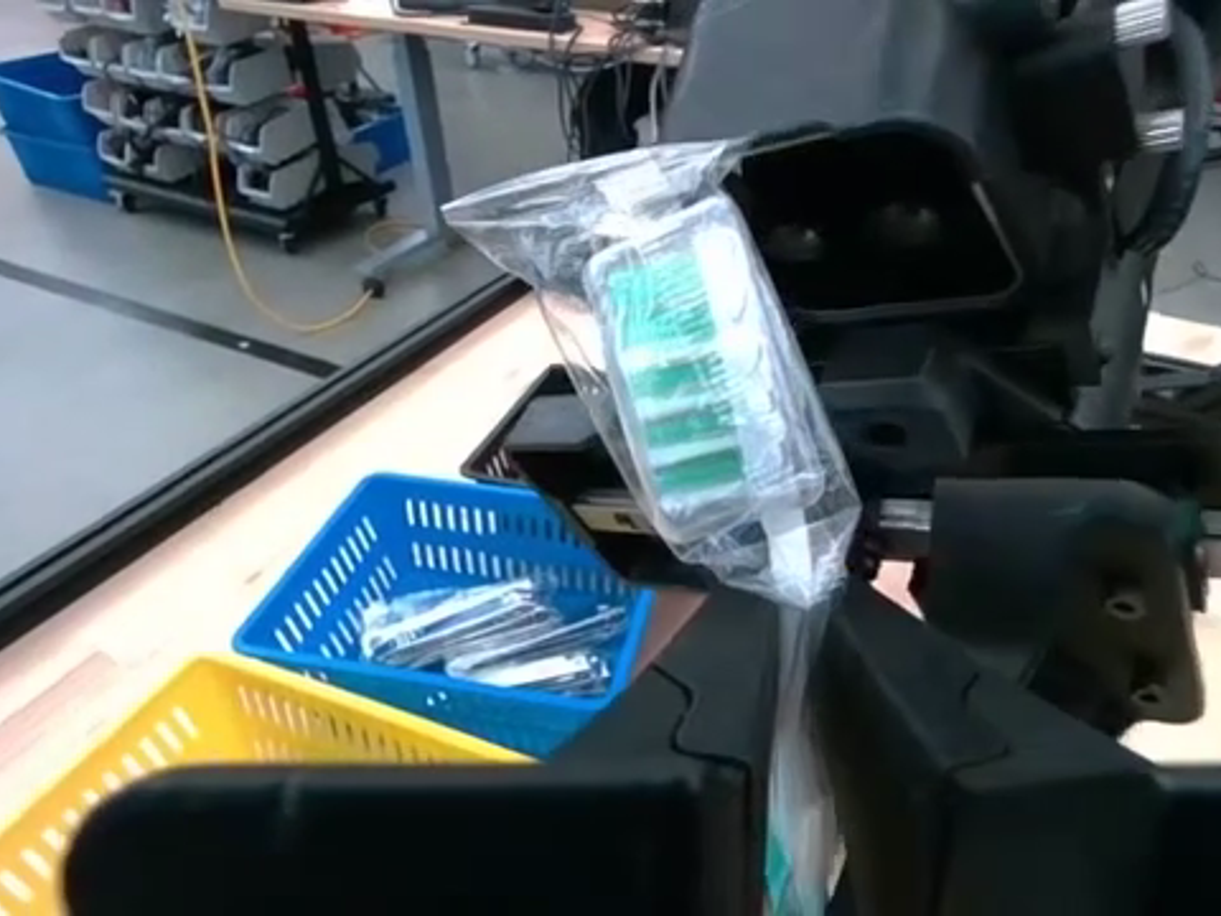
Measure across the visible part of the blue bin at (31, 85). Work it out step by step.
Real size: about 33.1 cm
Edge pixels: (31, 56), (46, 139)
Apparent size = sqrt((46 - 31)^2 + (139 - 56)^2) = 84 px
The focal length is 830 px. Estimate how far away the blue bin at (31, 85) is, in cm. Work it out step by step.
Distance = focal length * real size / apparent size = 830 * 33.1 / 84 = 327.1 cm
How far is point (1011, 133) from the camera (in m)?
0.113
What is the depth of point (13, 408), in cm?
203.5
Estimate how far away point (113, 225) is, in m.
2.974
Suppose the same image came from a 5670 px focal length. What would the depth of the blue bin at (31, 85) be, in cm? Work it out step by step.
Distance = focal length * real size / apparent size = 5670 * 33.1 / 84 = 2234.2 cm
